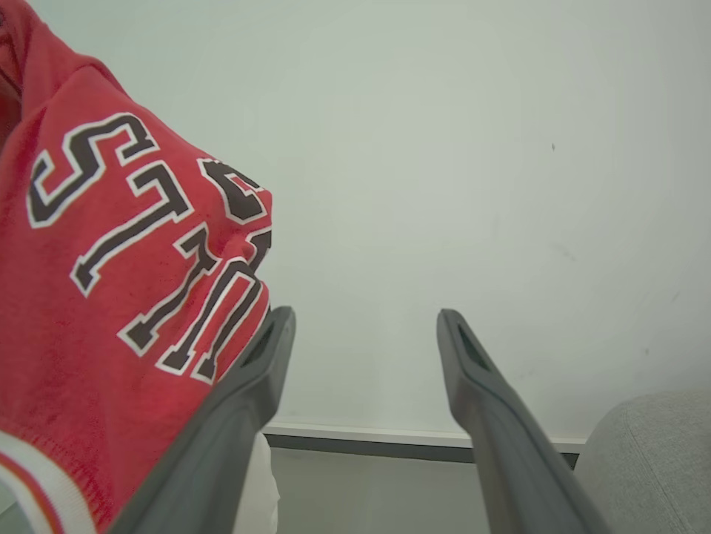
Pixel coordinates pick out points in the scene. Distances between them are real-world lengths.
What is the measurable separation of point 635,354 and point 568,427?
0.183 m

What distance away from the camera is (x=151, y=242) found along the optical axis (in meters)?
0.145

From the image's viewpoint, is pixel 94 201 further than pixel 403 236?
No

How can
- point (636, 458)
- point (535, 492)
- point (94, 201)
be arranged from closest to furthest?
point (535, 492) < point (94, 201) < point (636, 458)

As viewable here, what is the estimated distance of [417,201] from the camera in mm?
601

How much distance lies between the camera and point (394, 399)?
72.3 cm

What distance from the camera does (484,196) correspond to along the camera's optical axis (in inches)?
22.37

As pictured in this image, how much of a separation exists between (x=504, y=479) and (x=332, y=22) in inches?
25.60

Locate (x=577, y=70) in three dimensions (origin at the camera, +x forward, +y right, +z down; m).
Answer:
(0.489, 0.302, -0.269)

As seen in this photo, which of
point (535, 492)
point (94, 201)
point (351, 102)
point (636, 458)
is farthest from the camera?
point (351, 102)

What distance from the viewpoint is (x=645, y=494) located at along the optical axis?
0.897ft

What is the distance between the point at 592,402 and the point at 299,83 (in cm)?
74.5

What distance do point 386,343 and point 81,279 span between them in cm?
59.7

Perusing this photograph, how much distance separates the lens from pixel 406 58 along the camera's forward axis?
0.549 meters

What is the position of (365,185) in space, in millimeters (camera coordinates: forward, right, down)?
(619, 16, -136)

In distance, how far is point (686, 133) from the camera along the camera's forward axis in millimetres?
467

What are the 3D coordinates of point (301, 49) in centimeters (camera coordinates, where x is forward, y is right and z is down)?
(58.8, -8.4, -33.9)

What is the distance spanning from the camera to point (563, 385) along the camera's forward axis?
612mm

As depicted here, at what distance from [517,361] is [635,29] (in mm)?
514

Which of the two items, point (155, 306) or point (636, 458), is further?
point (636, 458)

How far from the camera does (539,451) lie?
5.9 centimetres

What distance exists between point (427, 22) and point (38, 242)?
564 mm
